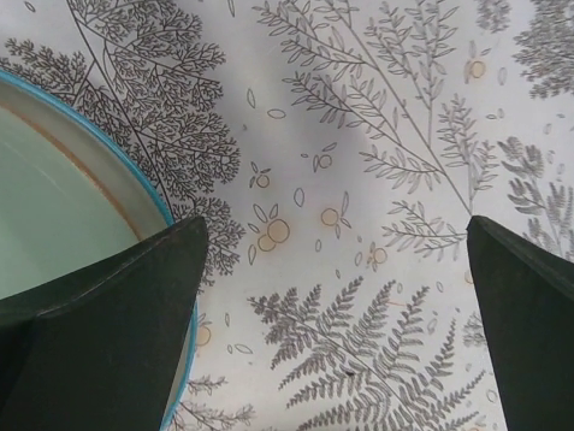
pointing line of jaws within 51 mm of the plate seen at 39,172 nope
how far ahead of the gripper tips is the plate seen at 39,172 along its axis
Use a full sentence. In the gripper's forward direction, the gap from the tips to the plate seen at 39,172 measures 0.019 m.
